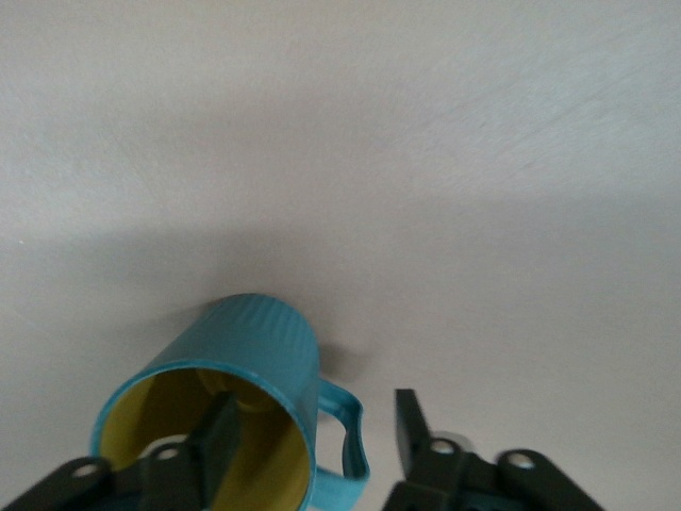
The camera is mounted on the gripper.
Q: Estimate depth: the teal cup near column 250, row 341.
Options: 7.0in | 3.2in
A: 7.0in
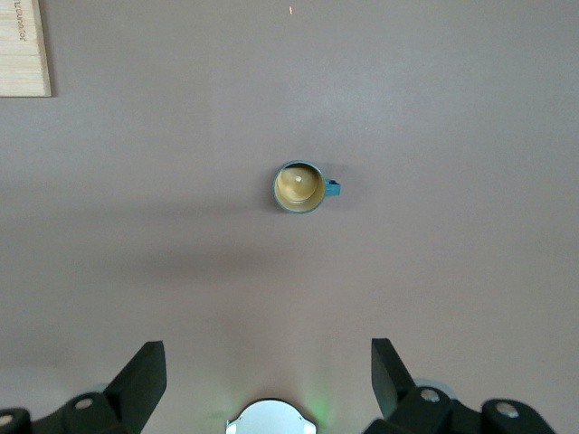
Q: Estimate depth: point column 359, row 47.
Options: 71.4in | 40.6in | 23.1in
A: 23.1in
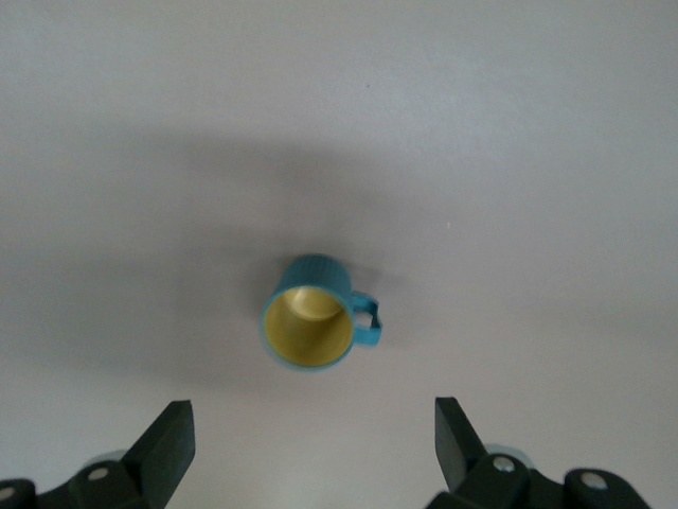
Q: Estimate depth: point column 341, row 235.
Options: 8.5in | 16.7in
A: 16.7in
